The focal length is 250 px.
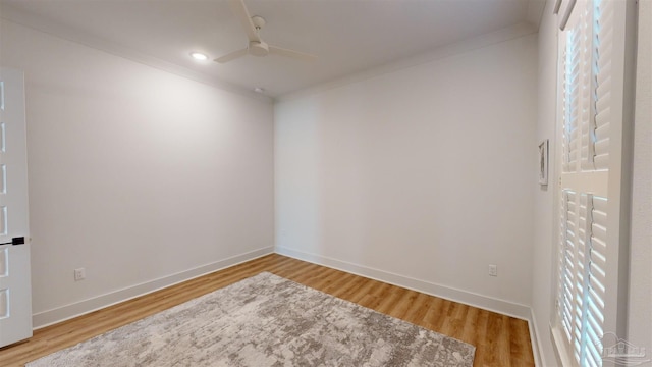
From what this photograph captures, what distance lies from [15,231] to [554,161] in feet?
13.2

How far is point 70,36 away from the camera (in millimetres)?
2428

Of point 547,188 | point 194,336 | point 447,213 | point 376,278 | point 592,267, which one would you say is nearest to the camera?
point 592,267

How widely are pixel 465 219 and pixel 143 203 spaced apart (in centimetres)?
368

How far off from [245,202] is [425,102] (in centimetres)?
303

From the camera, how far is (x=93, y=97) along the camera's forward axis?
2582 millimetres

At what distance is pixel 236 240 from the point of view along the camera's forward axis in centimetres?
399

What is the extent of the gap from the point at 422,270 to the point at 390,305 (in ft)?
2.03

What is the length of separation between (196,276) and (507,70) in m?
4.39

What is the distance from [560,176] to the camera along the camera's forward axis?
1.38 meters

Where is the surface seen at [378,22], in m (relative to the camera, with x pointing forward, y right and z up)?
(2.32, 0.48, 1.48)

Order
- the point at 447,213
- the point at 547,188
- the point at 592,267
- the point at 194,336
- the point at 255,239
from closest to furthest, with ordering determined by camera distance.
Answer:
the point at 592,267, the point at 547,188, the point at 194,336, the point at 447,213, the point at 255,239

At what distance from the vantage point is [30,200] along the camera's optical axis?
225 centimetres

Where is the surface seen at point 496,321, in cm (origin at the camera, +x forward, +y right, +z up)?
(238, 162, -131)

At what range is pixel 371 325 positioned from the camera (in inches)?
90.9

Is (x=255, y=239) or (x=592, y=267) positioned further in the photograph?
(x=255, y=239)

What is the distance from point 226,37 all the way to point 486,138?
2.85 meters

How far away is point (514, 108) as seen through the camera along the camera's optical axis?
2.43 metres

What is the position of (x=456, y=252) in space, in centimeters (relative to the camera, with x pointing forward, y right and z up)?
(278, 145, -76)

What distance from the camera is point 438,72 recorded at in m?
2.84

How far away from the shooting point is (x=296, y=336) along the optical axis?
84.6 inches

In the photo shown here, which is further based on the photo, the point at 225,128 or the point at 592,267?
the point at 225,128
